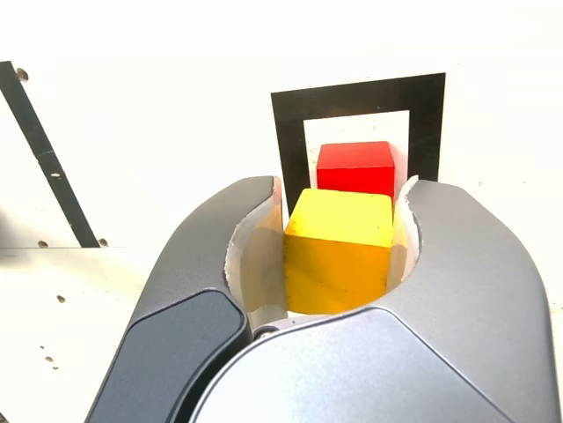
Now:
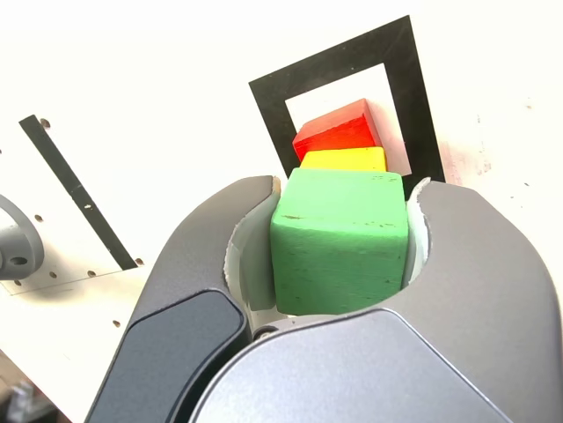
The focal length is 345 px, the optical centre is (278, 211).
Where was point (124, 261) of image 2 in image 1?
[85, 239]
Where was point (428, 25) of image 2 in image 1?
[460, 88]
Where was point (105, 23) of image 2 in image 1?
out of view
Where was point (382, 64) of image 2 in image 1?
[407, 111]
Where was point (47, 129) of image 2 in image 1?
[24, 81]
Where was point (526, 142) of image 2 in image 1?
[512, 212]
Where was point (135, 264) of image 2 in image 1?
[98, 244]
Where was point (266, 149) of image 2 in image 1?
[271, 162]
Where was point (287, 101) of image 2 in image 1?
[305, 122]
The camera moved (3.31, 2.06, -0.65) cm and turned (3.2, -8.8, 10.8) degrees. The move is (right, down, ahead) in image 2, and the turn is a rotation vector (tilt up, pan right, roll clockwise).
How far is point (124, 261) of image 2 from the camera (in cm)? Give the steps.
In image 1: (85, 239)
Lens distortion: small
Corrected for the turn = (85, 239) rotated by (-3.2, 8.8, -10.8) degrees = (158, 285)
Parallax in x = 158 - 124 = 34 px
Pixels from centre = 158 - 278 = -120 px
Depth = (focal length * move right - pixels from centre * move ahead) / parallax = (345 * 3.31 - (-120) * (-0.65)) / 34 = (1141.95 - 78) / 34 = 1063.95 / 34 = 31.3 cm
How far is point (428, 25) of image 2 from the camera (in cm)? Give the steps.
In image 1: (460, 88)
Lens distortion: small
Corrected for the turn = (460, 88) rotated by (-3.2, 8.8, -10.8) degrees = (501, 60)
Parallax in x = 501 - 428 = 73 px
Pixels from centre = 501 - 278 = 223 px
Depth = (focal length * move right - pixels from centre * move ahead) / parallax = (345 * 3.31 - 223 * (-0.65)) / 73 = (1141.95 - (-144.95)) / 73 = 1286.9 / 73 = 17.6 cm
